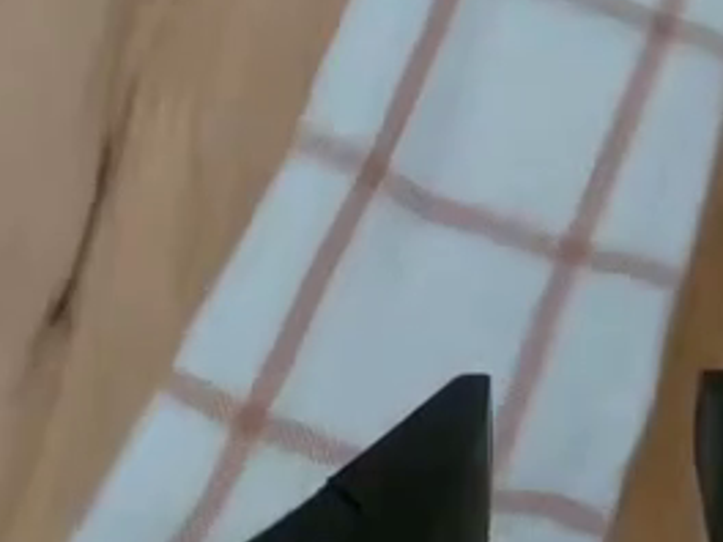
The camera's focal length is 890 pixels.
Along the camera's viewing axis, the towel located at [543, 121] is 24.7 centimetres out.
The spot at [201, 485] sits 23.5 centimetres from the camera.
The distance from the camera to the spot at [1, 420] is 24.1 centimetres.
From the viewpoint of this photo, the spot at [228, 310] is 24.0 centimetres away.
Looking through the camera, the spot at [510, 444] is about 23.5 centimetres away.
